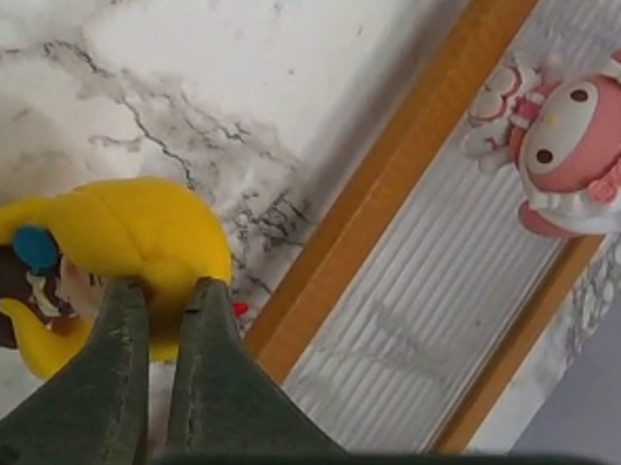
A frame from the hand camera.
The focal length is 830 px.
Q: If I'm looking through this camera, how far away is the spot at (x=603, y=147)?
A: I'd say 23.9 centimetres.
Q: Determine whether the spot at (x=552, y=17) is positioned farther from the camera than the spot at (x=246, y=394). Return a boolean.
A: True
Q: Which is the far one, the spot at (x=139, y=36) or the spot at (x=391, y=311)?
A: That's the spot at (x=391, y=311).
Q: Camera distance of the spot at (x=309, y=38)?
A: Approximately 22.9 centimetres.
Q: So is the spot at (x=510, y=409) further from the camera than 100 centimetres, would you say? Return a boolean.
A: False
